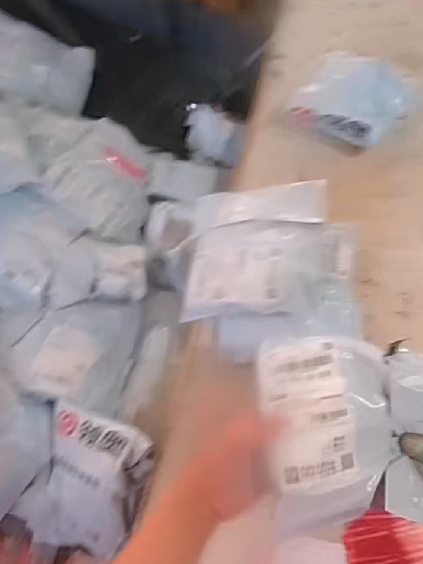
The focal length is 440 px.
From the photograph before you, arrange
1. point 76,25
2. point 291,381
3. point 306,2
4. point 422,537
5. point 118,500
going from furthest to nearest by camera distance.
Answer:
point 76,25
point 306,2
point 118,500
point 422,537
point 291,381

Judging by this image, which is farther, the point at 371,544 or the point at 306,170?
the point at 306,170

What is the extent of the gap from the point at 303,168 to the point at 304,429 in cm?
46.1

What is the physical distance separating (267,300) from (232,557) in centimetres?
29.9

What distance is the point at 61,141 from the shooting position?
822 mm

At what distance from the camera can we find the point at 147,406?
670 mm

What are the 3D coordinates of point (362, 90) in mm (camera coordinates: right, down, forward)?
(225, -276, 674)

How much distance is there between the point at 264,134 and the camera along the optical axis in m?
0.741

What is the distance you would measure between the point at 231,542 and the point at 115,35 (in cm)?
93.5

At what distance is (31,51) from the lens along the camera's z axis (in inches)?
35.36

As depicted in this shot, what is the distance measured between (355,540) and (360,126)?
1.833 feet

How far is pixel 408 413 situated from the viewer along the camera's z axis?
0.376m

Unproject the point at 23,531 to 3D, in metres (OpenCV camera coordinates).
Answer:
(-0.276, 0.370, 0.637)

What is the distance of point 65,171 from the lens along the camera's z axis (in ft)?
2.531

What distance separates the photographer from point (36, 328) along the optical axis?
2.327 feet

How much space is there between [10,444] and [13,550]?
0.158 m

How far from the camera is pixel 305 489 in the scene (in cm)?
35.3

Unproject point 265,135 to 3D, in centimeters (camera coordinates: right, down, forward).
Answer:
(9.0, -22.7, 74.0)

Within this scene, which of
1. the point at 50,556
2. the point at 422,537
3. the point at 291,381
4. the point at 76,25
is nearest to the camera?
the point at 291,381

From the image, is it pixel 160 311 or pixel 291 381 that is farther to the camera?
pixel 160 311

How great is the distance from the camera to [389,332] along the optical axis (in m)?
0.570

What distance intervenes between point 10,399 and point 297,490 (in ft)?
1.558

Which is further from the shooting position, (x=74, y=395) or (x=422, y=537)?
(x=74, y=395)
